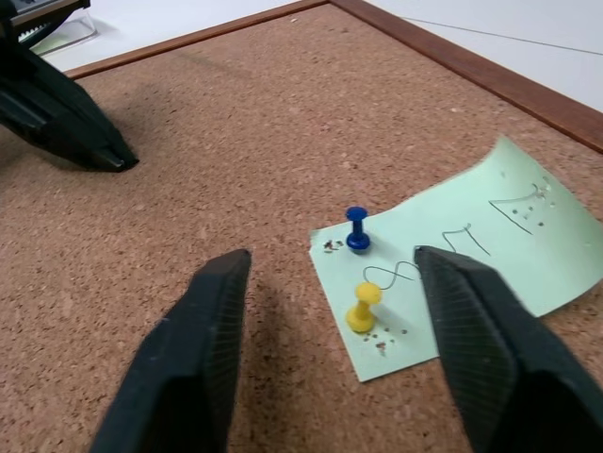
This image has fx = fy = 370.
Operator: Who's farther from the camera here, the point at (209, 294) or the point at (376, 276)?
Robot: the point at (376, 276)
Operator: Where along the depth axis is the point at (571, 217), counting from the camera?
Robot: 11.0 cm
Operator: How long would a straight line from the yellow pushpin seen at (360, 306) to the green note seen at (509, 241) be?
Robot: 5.2 cm
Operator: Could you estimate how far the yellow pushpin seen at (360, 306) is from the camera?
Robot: 9.6 cm
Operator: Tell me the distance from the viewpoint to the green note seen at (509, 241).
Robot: 11.1 cm
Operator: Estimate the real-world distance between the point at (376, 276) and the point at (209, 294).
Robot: 5.1 cm
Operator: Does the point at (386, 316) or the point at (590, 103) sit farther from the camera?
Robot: the point at (590, 103)
